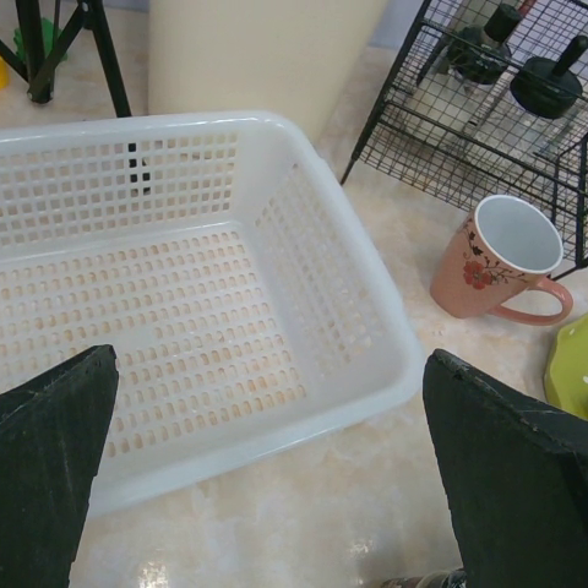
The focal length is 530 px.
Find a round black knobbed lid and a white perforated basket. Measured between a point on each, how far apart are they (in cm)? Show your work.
Round black knobbed lid: at (546, 88), depth ≈ 48.5 cm
White perforated basket: at (157, 235), depth ≈ 47.0 cm
Offset in the image plane ≈ 38.2 cm
Depth offset = 48.5 - 47.0 = 1.5 cm
Straight-line distance = √(offset in the image plane² + depth offset²) = √(38.2² + 1.5²) = 38.2 cm
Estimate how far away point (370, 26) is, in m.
0.428
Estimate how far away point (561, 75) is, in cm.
49.3
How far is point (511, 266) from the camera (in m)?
0.414
